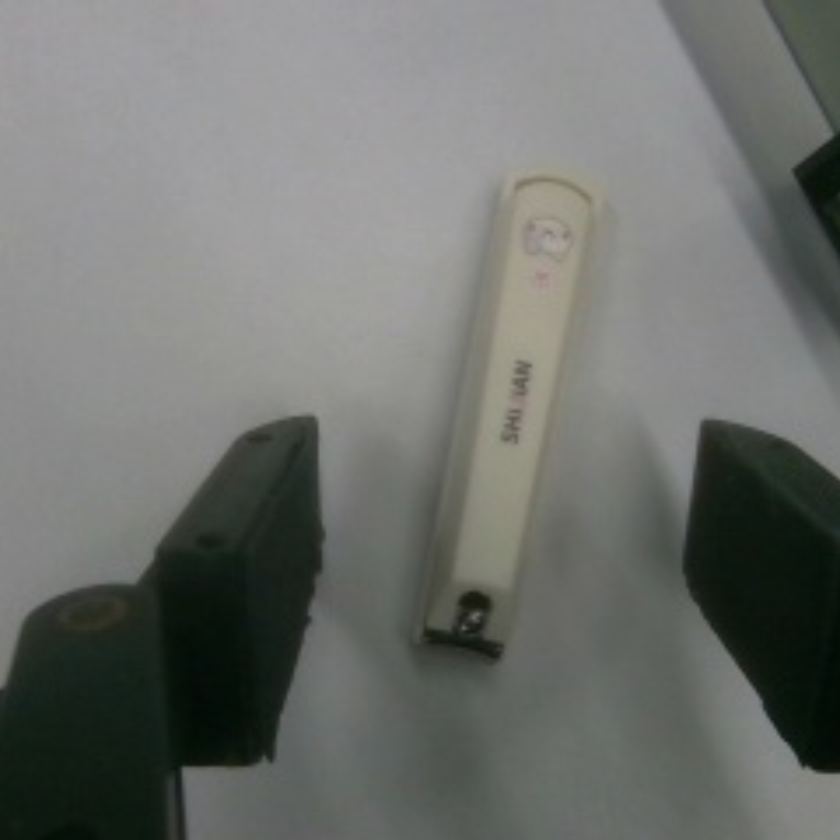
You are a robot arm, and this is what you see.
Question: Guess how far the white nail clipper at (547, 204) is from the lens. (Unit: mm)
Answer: approx. 114 mm

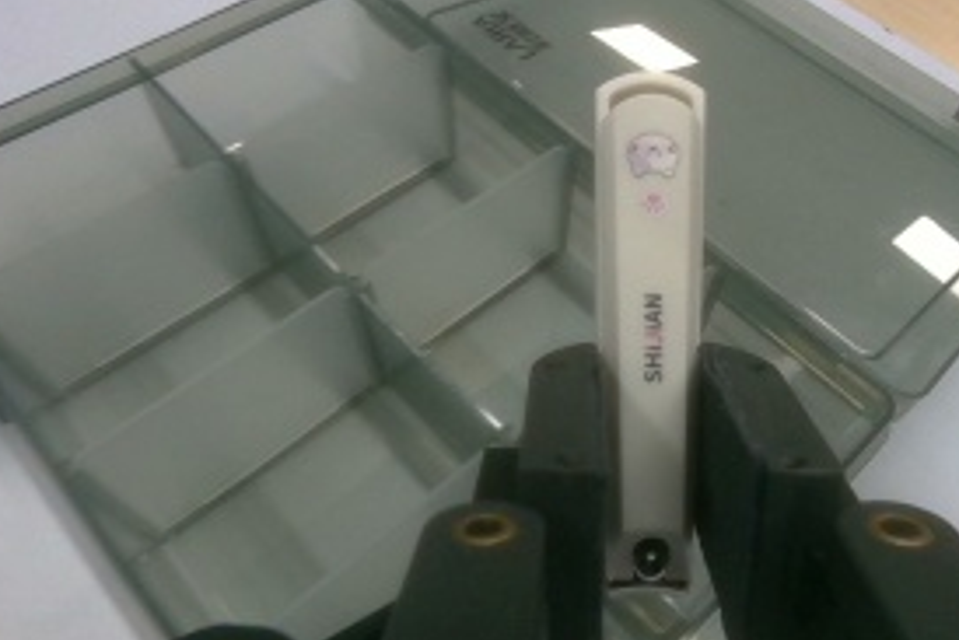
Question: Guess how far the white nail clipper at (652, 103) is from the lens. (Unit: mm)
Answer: approx. 86 mm

